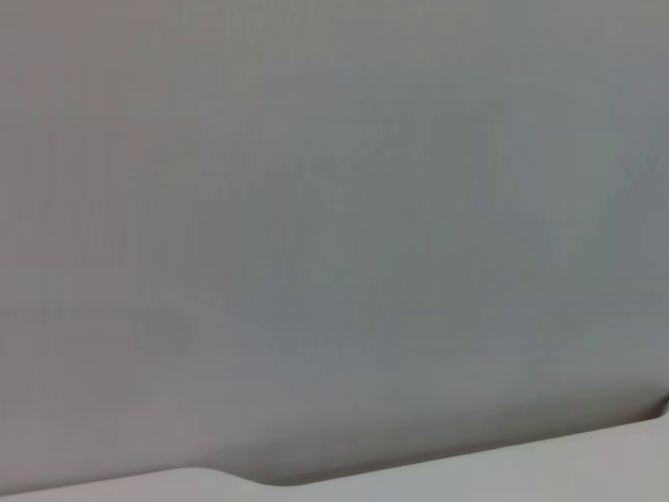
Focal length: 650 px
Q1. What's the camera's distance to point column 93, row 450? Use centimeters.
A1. Depth: 33.7 cm.

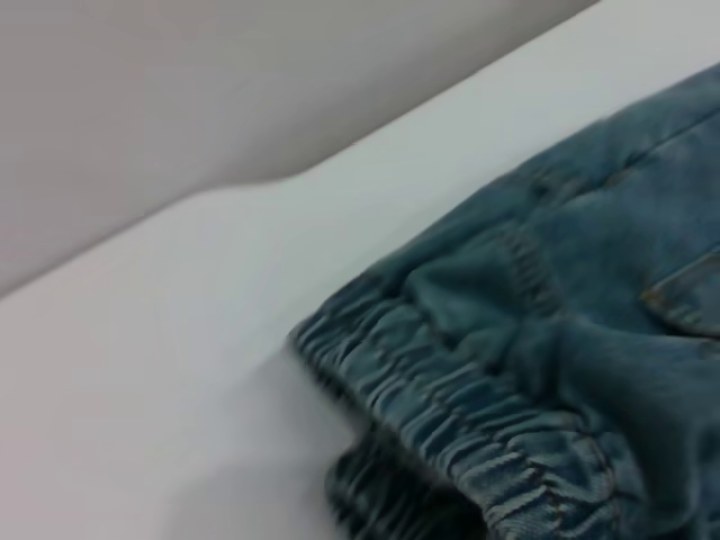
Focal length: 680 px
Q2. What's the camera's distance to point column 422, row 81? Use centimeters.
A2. Depth: 40.5 cm.

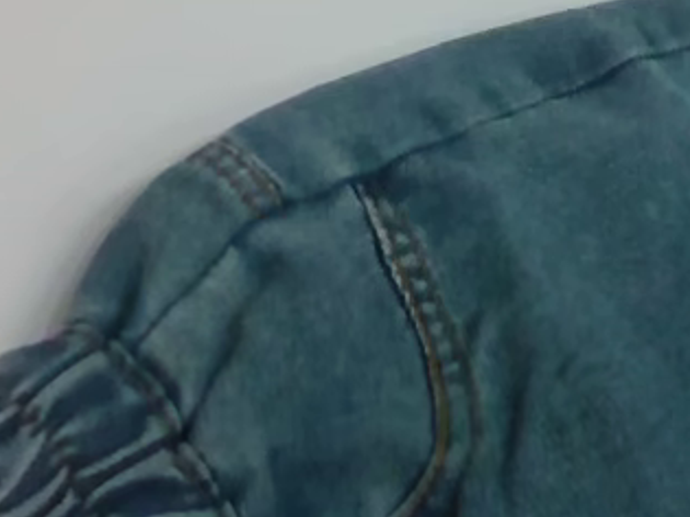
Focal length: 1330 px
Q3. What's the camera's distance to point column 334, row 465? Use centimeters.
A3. Depth: 29.7 cm.

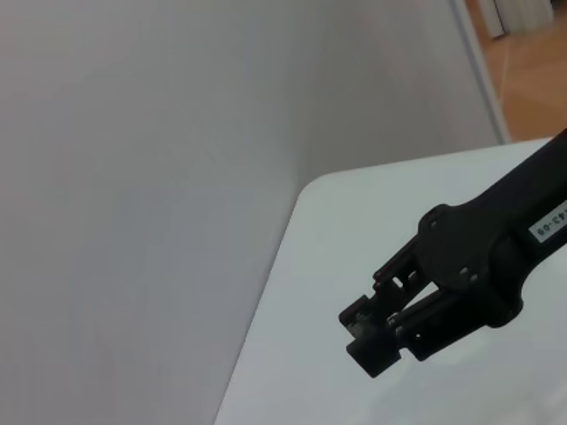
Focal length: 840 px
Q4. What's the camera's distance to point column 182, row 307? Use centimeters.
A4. Depth: 63.4 cm.

